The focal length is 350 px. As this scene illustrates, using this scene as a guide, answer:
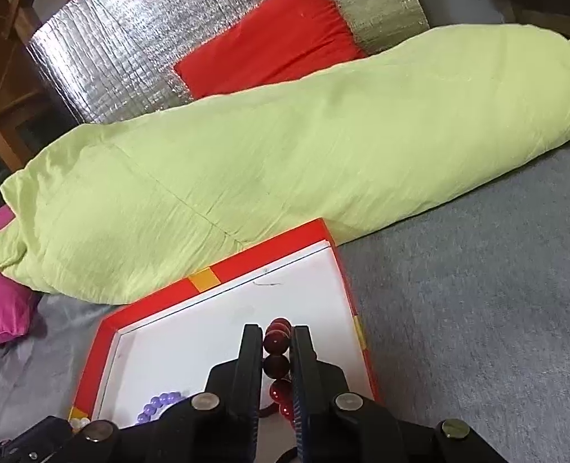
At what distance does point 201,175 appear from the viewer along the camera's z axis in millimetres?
317

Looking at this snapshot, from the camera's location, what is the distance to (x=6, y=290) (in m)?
0.448

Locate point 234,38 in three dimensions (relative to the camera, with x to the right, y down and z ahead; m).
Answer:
(-0.114, -0.448, 0.708)

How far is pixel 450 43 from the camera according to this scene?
0.272 m

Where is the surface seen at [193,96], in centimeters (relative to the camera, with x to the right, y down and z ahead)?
(-23.0, -34.7, 81.3)

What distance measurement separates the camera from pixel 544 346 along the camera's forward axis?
0.146 m

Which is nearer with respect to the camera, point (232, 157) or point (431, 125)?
point (431, 125)

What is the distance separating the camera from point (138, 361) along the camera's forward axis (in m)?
0.299

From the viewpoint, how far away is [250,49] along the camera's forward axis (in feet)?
2.311

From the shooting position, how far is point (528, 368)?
14.3cm

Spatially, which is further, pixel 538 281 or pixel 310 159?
pixel 310 159

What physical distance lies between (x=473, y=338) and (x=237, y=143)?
25.1cm

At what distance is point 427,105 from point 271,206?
0.162 m

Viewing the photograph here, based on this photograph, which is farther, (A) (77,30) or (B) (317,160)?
(A) (77,30)

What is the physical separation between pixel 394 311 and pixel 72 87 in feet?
3.378

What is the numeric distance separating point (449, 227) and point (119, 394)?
0.327m

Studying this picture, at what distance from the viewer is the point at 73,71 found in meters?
0.785

